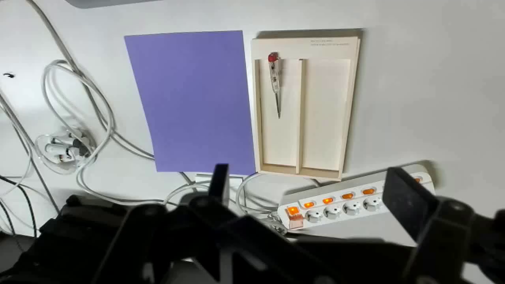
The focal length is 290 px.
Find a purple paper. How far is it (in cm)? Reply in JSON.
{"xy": [188, 64], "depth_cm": 59.6}
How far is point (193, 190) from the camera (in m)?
0.762
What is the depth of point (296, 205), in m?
0.662
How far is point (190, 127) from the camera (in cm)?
66.9
